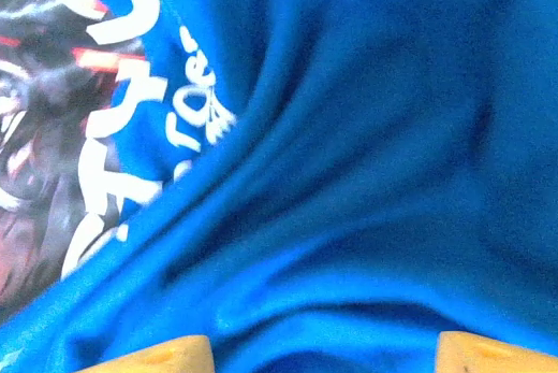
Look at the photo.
Your fingertips get to the blue cloth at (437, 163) if you move the hand 35 mm to the right, 26 mm up and 50 mm forward.
